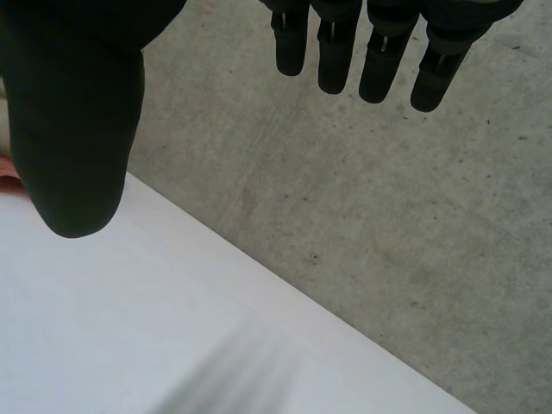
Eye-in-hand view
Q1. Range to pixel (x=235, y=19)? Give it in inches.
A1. 27.5 in

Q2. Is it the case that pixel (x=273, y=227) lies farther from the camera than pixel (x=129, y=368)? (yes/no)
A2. yes

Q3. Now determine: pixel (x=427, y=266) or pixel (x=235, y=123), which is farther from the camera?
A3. pixel (x=235, y=123)

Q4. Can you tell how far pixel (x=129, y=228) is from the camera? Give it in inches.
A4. 22.5 in

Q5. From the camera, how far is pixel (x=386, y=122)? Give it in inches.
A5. 24.4 in

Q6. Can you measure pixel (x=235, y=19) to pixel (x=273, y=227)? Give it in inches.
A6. 17.2 in

